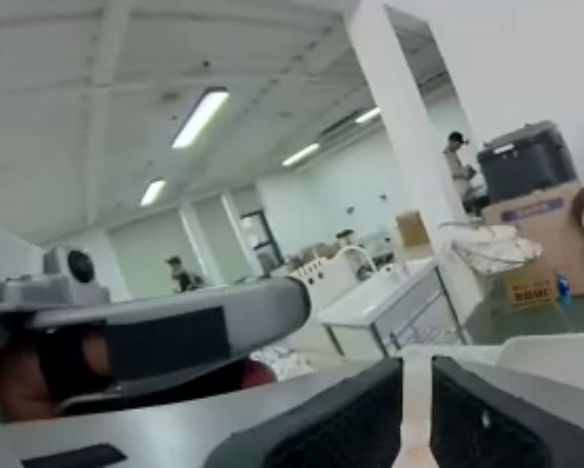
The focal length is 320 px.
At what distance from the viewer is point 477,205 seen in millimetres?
2891

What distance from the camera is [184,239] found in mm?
5367

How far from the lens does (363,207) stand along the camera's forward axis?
19.109ft

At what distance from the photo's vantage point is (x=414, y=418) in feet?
1.650

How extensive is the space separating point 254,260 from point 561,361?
530.1 cm

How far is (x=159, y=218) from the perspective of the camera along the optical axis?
521.8 cm

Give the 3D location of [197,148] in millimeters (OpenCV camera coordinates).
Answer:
(-1295, -1102, 4321)

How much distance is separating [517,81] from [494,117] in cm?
34.2

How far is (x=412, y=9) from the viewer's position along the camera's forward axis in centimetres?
207.7

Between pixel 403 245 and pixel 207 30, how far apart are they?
470.5 centimetres

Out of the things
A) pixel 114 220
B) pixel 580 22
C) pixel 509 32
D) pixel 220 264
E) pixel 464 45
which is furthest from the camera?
pixel 220 264

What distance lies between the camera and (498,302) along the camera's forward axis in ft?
5.755

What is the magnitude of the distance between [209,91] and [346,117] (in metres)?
3.050

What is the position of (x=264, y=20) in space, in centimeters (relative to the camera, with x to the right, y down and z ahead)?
(-29.3, -155.2, 213.8)

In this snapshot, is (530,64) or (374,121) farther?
(374,121)

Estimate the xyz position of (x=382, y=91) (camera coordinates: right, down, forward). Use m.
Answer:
(0.539, -0.917, 1.859)

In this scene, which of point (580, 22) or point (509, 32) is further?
point (509, 32)

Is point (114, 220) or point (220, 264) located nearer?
point (114, 220)

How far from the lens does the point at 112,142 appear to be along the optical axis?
3.136m

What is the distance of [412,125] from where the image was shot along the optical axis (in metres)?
1.775

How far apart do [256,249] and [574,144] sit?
4.831 m

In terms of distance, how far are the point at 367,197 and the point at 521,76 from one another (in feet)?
13.116

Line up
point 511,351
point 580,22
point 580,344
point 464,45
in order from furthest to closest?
point 464,45
point 580,22
point 511,351
point 580,344
